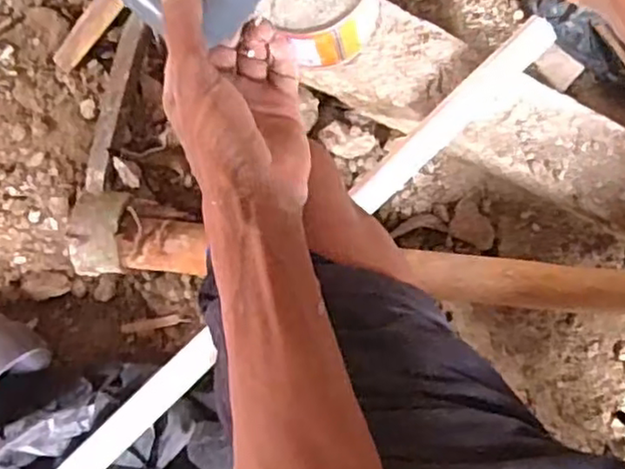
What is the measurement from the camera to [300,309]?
369 mm

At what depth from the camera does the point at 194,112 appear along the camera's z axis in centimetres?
36.8

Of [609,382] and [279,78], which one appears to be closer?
[279,78]

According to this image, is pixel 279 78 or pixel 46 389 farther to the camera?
pixel 46 389

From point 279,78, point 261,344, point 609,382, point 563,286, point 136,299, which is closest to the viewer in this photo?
point 261,344

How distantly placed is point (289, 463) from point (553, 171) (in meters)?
0.342

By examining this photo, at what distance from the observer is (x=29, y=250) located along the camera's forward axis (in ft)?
2.232

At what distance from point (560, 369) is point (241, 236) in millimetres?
349

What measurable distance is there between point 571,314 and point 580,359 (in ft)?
0.129

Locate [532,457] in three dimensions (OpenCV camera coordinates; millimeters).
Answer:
(118, 119, 363)

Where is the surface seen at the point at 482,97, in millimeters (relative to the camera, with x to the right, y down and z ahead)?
(139, -112, 550)

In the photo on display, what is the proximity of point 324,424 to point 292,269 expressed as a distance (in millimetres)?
83

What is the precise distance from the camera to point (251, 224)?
0.373 meters

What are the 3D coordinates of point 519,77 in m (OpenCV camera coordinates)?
(0.169, -0.129, 0.544)

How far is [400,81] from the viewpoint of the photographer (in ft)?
1.855

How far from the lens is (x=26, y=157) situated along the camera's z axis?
683mm

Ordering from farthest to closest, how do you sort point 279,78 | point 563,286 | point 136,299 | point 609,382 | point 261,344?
point 136,299 → point 609,382 → point 563,286 → point 279,78 → point 261,344

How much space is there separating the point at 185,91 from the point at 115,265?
0.941 ft

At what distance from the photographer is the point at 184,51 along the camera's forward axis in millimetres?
371

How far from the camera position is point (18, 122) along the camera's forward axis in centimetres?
68.4

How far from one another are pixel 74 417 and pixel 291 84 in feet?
1.053

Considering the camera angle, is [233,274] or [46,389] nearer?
[233,274]

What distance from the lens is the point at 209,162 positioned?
14.69 inches
